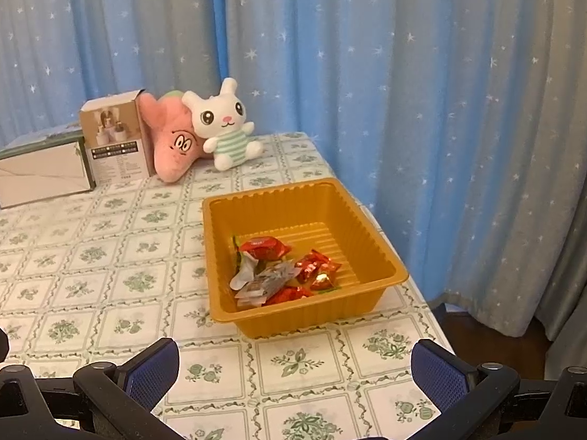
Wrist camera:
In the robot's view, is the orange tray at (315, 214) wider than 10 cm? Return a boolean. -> true
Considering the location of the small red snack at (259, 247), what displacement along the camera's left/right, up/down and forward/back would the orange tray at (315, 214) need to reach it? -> left: 8.0 cm / down: 5.4 cm / back: 11.8 cm
